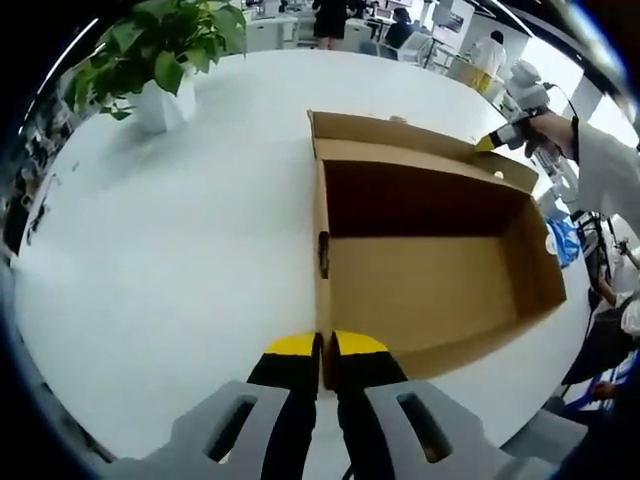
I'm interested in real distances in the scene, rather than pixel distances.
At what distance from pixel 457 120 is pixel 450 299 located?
483 millimetres

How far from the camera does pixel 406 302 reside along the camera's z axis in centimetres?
18.5

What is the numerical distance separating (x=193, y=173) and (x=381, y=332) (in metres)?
0.307

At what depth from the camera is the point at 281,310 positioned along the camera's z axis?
0.184 m

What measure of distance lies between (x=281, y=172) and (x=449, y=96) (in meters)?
0.663

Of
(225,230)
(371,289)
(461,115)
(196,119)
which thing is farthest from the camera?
(461,115)

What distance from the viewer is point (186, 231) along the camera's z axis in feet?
0.682

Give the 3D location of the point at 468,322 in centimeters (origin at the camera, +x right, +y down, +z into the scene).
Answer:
(15.4, 9.2, 17.9)

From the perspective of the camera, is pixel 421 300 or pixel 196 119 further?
pixel 196 119

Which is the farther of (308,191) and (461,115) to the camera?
(461,115)

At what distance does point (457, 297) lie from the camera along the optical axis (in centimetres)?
19.1

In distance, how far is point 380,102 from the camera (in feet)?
1.251

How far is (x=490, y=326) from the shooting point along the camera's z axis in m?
0.180

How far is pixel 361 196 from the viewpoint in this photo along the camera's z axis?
0.177 metres

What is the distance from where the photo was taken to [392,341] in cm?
16.7

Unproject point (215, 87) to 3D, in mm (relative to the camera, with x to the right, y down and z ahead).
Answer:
(-291, -389, 383)

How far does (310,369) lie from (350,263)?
131mm

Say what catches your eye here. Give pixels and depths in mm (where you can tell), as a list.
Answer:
- open cardboard box (430, 270): 203 mm
- potted plant (151, 60)
- shoe box (430, 290): 193 mm
